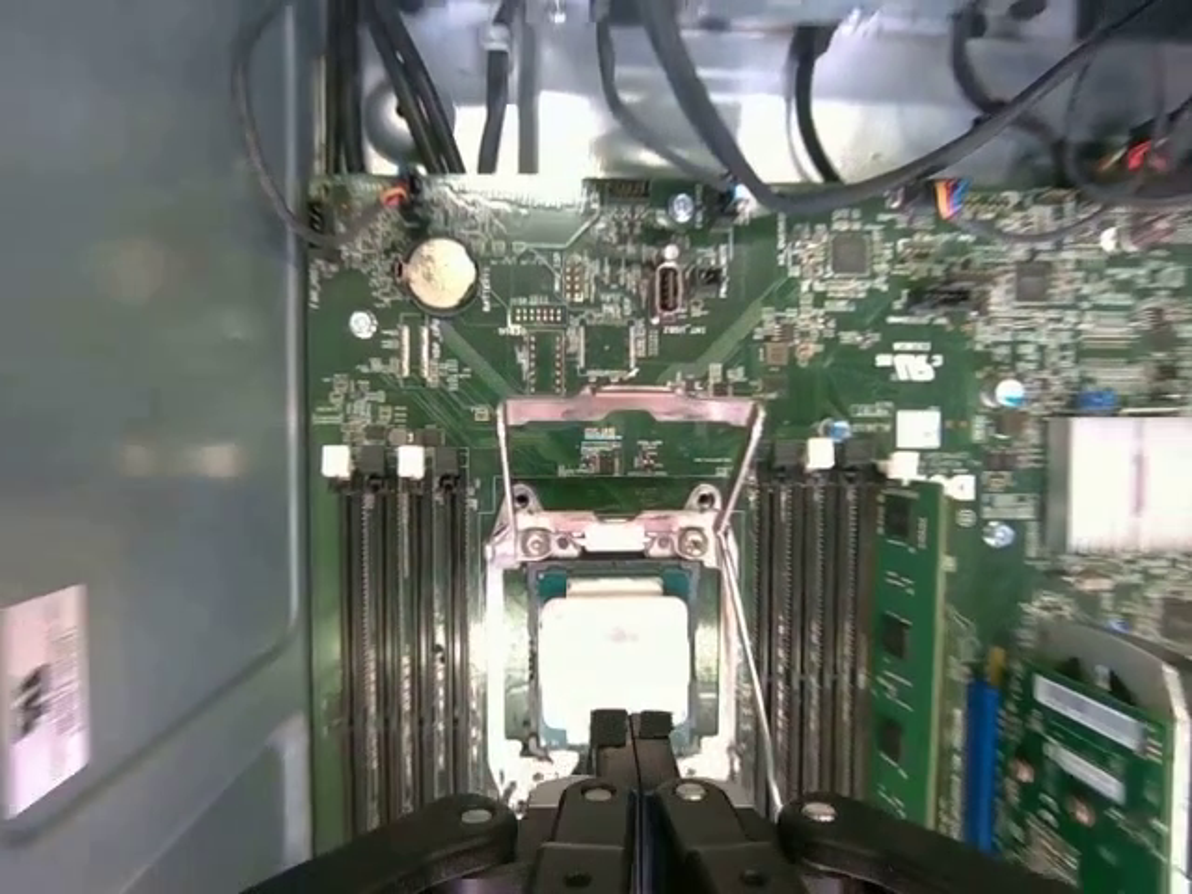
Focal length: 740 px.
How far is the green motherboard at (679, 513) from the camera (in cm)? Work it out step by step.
Real span: about 26.2 cm
Edge pixels: (310, 513), (1178, 513)
Span in pixels = 1178 - 310 = 868 px
Depth = focal length * real span / span in pixels = 740 * 26.2 / 868 = 22.3 cm
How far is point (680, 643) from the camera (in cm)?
21.7
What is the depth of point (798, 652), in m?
0.225
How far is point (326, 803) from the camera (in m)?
0.221
